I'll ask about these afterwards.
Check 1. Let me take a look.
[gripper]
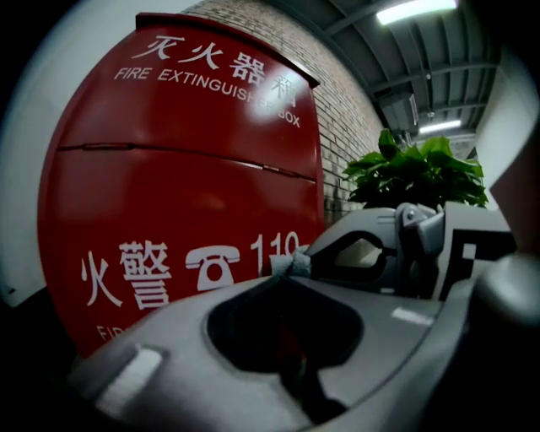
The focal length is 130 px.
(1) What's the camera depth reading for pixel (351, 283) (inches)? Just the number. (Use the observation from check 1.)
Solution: 4.1
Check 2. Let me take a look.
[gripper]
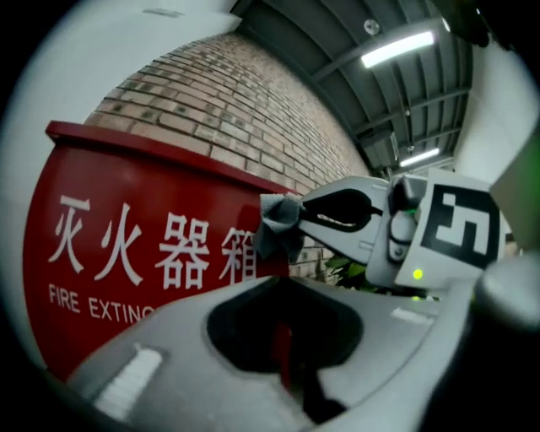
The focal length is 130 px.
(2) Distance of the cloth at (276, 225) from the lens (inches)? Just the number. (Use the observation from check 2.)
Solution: 5.3
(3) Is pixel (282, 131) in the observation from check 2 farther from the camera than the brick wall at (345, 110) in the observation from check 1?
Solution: no
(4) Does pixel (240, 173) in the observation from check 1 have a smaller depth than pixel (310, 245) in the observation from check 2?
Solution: yes
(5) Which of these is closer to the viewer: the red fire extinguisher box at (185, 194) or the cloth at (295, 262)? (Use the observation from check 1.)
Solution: red fire extinguisher box
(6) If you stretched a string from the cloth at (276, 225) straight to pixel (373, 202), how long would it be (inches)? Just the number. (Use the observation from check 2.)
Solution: 4.1
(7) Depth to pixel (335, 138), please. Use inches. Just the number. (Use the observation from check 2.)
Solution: 50.4
